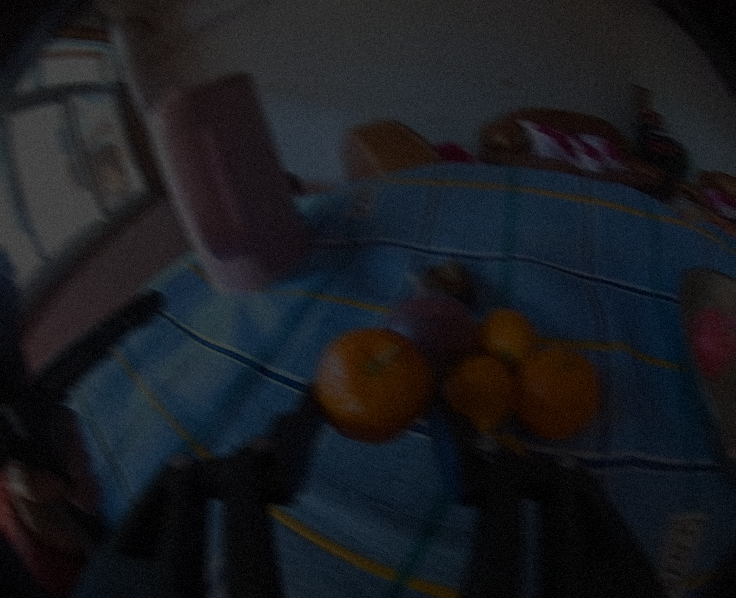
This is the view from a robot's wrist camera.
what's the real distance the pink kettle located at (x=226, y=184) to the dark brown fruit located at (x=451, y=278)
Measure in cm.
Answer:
20.9 cm
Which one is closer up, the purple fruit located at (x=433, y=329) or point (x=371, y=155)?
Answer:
The purple fruit located at (x=433, y=329)
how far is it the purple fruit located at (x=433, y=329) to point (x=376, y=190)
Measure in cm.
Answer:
21.0 cm
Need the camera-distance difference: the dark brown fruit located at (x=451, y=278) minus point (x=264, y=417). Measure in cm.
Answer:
3.0 cm
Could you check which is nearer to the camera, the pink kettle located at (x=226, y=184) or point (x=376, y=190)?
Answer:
The pink kettle located at (x=226, y=184)
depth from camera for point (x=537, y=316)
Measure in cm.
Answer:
17.8 cm
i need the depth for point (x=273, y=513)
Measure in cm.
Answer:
11.6 cm
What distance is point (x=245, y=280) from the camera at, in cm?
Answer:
27.8 cm
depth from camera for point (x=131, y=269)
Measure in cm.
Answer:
129.5 cm
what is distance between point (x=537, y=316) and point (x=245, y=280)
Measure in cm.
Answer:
27.5 cm
